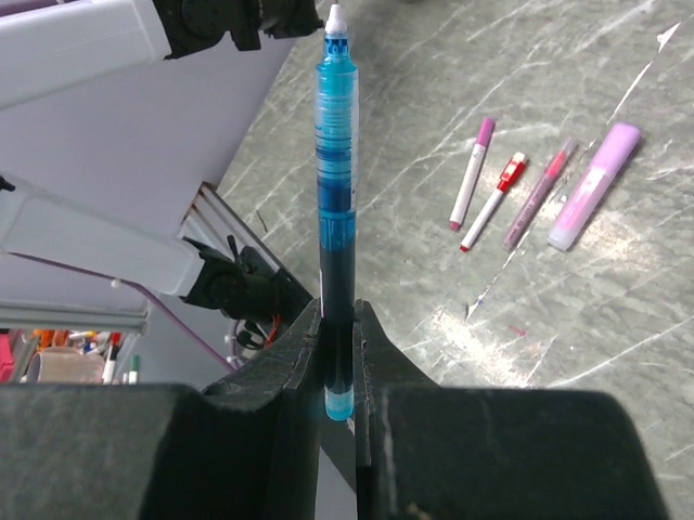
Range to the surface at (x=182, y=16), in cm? 37cm
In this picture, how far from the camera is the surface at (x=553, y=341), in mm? 379mm
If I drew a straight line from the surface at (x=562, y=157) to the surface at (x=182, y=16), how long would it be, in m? 0.36m
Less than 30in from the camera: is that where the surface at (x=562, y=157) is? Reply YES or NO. YES
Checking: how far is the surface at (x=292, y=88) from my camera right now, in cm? 68cm
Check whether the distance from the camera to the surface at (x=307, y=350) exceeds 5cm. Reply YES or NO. YES
